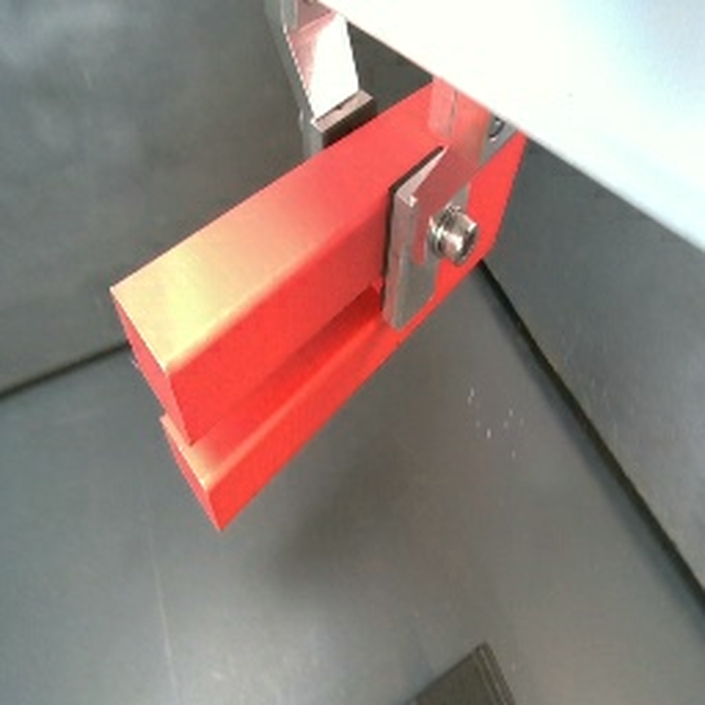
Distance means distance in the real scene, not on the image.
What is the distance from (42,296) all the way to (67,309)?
0.01 metres

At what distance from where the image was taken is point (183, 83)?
266mm

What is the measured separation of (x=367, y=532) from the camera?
23.4 cm

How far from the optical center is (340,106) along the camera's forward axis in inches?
5.79

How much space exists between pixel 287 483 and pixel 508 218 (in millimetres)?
205

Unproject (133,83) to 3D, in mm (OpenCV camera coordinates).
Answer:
(-127, -123, 258)

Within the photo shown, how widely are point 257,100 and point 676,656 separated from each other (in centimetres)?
32.9

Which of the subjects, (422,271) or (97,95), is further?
(97,95)

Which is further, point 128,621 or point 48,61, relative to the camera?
point 48,61

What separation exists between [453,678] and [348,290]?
136 mm

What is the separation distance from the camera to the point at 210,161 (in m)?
0.28

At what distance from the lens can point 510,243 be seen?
30.2 centimetres

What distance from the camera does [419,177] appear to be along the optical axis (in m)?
0.12

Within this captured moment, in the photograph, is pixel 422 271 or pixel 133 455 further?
pixel 133 455

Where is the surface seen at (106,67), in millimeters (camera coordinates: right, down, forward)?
(-141, -128, 253)

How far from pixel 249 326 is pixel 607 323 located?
23.5cm

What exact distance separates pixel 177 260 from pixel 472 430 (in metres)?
0.20

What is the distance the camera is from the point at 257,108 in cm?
28.1

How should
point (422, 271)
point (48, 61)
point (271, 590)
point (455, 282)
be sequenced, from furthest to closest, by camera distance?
point (48, 61) → point (271, 590) → point (455, 282) → point (422, 271)

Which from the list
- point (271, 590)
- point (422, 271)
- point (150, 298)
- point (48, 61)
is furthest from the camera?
point (48, 61)

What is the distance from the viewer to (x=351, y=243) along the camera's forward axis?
122mm

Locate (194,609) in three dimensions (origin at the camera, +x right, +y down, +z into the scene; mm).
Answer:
(-75, 96, 214)

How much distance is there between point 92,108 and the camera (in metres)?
0.25
